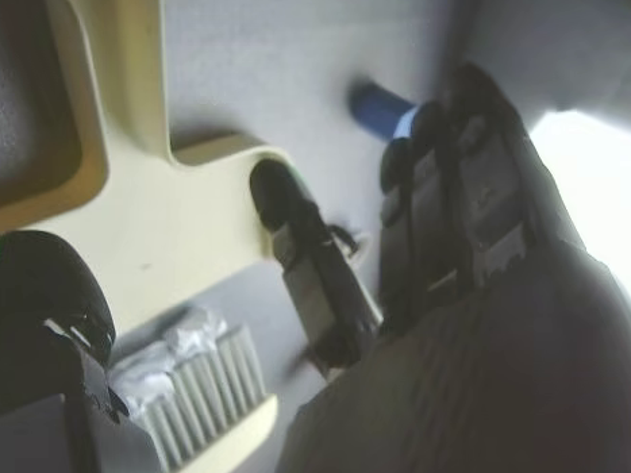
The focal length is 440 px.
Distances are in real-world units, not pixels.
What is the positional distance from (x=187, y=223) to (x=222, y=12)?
0.101m

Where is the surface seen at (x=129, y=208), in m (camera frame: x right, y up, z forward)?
(-0.081, 0.012, 0.214)

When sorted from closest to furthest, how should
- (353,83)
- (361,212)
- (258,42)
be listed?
(258,42)
(353,83)
(361,212)

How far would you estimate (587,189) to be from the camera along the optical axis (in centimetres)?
32.6

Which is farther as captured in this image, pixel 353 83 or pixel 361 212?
pixel 361 212

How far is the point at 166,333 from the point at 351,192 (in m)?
0.168

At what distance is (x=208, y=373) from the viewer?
12.81 inches

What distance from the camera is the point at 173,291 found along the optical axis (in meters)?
0.263

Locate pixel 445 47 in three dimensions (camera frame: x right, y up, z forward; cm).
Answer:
(10.0, 14.6, 34.2)

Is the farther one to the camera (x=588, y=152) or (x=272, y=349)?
(x=272, y=349)

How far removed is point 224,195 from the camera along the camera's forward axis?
25.4cm

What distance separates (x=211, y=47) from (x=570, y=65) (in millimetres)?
245

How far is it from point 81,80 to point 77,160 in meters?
0.033

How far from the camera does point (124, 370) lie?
25.6 centimetres

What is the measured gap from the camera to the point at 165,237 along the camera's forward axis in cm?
23.8

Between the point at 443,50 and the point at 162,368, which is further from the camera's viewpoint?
the point at 443,50

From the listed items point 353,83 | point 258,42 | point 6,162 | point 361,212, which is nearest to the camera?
point 6,162

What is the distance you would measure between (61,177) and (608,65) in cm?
31.9

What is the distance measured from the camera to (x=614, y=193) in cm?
31.0

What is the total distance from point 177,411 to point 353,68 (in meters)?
0.250

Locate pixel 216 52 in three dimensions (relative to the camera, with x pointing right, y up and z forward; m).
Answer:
(-0.042, 0.080, 0.210)

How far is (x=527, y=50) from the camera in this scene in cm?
32.1

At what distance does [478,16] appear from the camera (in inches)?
13.62
